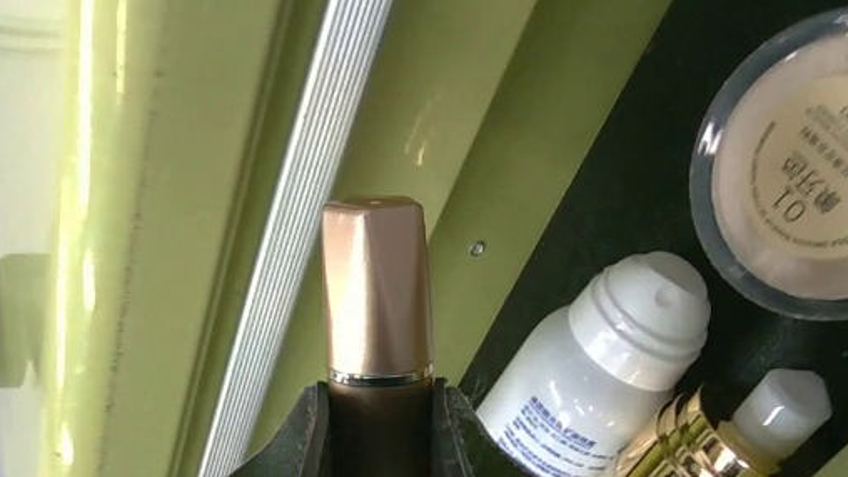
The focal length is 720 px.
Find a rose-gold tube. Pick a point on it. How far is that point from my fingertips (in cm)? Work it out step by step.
Where the fingertips would meet: at (386, 402), depth ≈ 15.0 cm
Rose-gold tube: at (374, 234), depth ≈ 12.2 cm
Ahead = object depth - fingertip depth = 12.2 - 15.0 = -2.8 cm
Right of the fingertips ≈ -0.2 cm
Down from the fingertips ≈ -3.1 cm
Total distance = √(ahead² + right² + down²) = √((-2.8)² + (-0.2)² + (-3.1)²) = 4.2 cm
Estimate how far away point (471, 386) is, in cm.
29.0
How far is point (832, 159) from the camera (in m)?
0.14
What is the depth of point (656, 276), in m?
0.18
